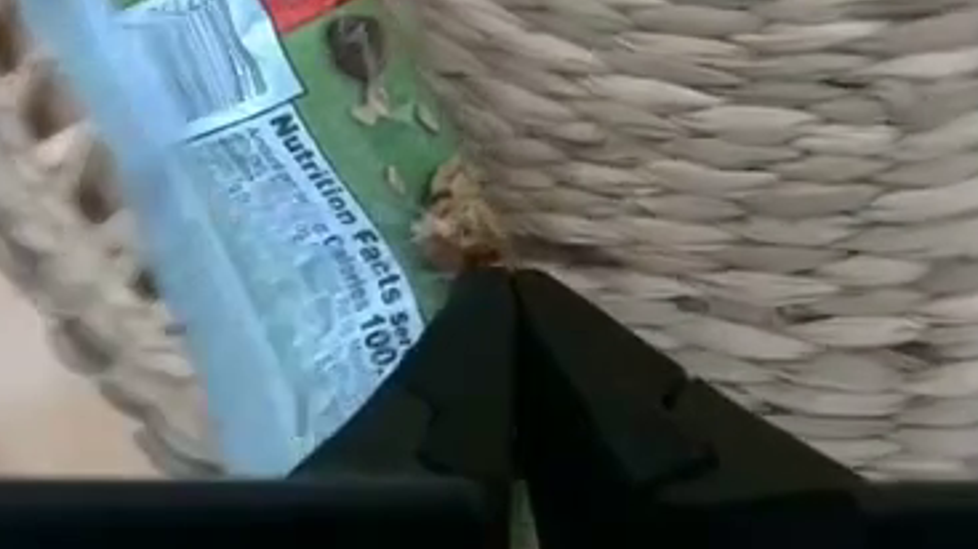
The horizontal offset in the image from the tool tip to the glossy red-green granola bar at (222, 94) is 0.035 metres to the left.
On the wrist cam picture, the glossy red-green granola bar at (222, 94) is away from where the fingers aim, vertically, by 0.026 metres up.
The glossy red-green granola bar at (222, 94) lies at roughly 0.103 metres from the camera.
